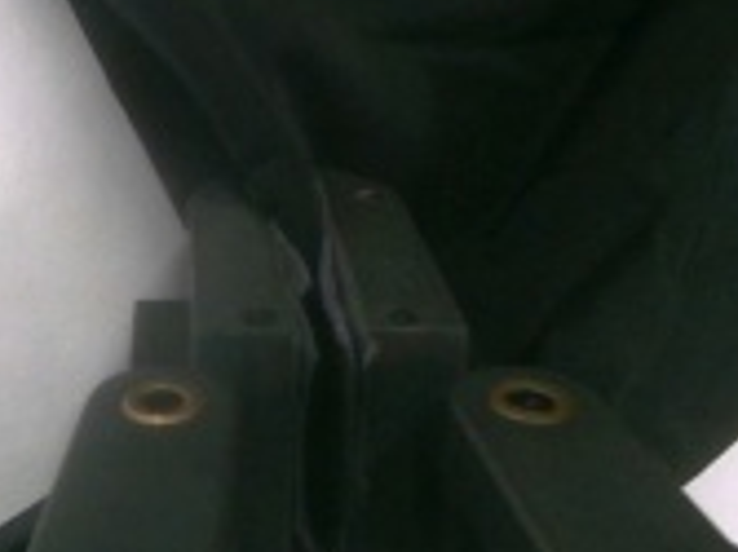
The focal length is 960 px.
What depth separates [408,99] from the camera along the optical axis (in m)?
0.13

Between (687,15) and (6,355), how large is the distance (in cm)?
13.6

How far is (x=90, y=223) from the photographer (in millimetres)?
106

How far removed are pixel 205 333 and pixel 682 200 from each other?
4.49 inches

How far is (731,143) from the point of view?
0.601 ft

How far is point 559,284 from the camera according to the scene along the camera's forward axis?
0.15 m

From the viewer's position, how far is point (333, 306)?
0.09 meters

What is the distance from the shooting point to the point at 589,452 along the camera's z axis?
71mm

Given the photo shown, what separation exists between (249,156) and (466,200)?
0.160 ft

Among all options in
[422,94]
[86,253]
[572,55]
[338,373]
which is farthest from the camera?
[572,55]

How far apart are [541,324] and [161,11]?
8.0 cm

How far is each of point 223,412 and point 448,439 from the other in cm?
1.7

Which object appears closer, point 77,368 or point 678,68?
point 77,368

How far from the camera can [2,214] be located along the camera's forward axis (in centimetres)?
10.0

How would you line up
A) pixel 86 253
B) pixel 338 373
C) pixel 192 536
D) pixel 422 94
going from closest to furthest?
pixel 192 536
pixel 338 373
pixel 86 253
pixel 422 94

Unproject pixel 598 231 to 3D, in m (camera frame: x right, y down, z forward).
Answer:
(0.035, -0.007, 0.159)

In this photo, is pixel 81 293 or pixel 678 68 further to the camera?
pixel 678 68

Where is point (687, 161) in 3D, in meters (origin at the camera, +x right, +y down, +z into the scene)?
(0.052, -0.020, 0.172)

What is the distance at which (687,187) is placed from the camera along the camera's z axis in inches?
6.77

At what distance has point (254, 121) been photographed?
98mm

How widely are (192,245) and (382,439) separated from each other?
0.091 feet

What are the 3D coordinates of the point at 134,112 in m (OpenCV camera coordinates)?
(-0.023, -0.016, 0.092)

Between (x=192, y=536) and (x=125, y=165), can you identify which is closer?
(x=192, y=536)
